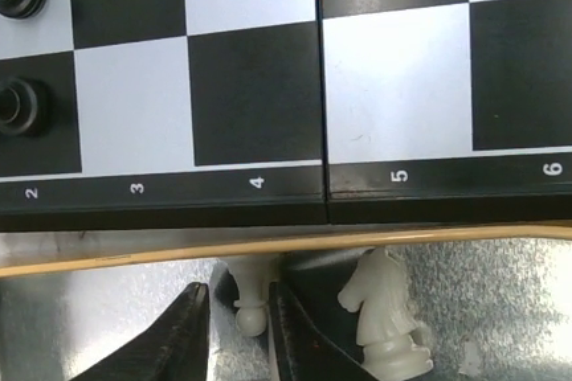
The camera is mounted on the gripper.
In this image, the depth of the board at column 325, row 60 is roughly 5.1 inches.
Edge to edge, the corner square at column 254, row 66 spans 1.2 inches.
